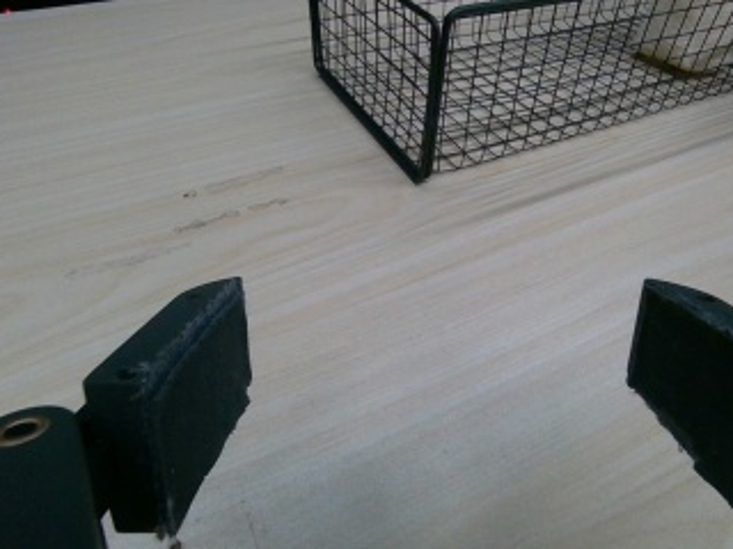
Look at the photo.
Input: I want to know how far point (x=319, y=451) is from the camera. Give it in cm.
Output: 16.1 cm.
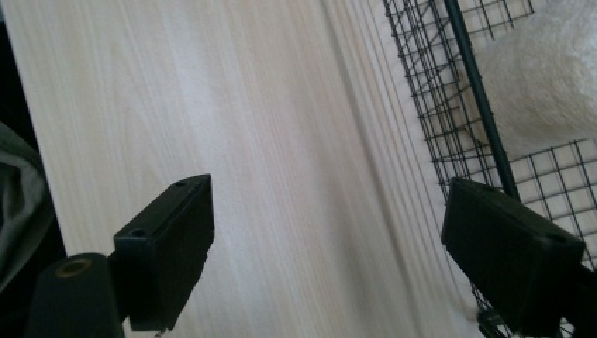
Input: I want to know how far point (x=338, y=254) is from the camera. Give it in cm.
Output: 18.7 cm.
